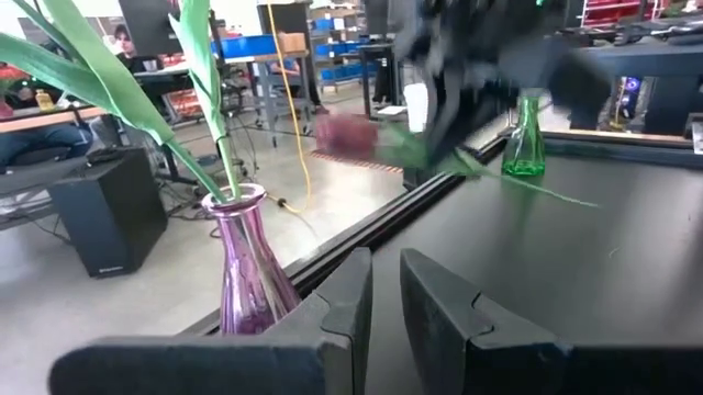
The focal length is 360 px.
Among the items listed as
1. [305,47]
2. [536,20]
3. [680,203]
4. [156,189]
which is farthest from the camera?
[305,47]

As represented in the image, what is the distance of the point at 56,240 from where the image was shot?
2.343 meters

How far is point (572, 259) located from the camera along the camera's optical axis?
351 millimetres

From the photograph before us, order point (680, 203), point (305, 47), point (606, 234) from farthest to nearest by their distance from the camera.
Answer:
1. point (305, 47)
2. point (680, 203)
3. point (606, 234)

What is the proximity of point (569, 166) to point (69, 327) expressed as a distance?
199.2 cm

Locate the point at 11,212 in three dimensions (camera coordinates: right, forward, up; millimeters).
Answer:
(-2090, 2143, -70)

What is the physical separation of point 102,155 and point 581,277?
236.9 cm

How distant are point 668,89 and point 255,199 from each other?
101.3 cm

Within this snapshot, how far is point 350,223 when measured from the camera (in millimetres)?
2213

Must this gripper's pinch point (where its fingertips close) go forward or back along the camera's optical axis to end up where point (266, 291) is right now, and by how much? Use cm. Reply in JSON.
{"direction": "forward", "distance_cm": 10.0}

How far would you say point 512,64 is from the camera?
209mm

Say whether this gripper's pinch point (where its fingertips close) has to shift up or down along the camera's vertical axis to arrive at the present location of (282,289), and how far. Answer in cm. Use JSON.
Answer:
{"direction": "down", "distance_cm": 3.5}

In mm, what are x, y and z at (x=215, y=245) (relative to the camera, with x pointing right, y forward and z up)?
(-832, 2125, -267)

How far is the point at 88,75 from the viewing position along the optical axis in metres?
0.160

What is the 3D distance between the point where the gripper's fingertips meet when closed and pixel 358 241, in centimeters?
28.9

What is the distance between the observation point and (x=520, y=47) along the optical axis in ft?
0.671

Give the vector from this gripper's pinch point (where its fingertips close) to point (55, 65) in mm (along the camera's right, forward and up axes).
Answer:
(-142, 45, 79)

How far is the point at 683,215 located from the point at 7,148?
11.282 ft

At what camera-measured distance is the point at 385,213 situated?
446 millimetres

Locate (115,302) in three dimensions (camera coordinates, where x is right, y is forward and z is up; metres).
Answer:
(-1.151, 1.697, -0.490)

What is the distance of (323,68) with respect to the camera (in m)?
5.625

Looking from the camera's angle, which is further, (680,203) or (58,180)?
(58,180)

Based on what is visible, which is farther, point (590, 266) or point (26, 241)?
point (26, 241)

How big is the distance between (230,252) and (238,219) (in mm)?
21

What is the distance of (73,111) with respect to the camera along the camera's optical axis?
2.004 m

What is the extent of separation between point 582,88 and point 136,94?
9.04 inches
